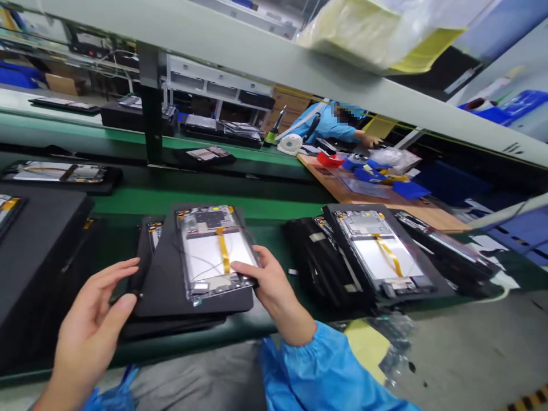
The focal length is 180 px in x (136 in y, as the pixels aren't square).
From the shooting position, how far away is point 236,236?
12.67 inches

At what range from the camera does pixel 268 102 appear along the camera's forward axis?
255.4 centimetres

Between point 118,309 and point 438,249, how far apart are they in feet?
1.964

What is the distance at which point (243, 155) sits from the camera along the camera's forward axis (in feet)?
2.994

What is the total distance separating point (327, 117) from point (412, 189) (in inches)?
33.50

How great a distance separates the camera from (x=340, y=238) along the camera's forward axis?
1.311ft

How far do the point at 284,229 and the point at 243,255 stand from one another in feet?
0.869

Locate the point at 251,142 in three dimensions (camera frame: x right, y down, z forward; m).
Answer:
(-0.138, -0.490, 1.031)

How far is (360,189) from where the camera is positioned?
95.7 cm

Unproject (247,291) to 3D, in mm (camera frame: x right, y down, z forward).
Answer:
(-42, 173, 270)

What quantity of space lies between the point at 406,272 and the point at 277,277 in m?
0.246

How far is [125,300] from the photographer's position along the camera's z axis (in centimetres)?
15.4

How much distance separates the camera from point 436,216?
3.311 feet

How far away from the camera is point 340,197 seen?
83.8 centimetres

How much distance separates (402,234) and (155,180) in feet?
2.347

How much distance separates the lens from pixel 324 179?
0.964m

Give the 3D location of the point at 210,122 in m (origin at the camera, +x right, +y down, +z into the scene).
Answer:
(-0.368, -0.641, 0.974)
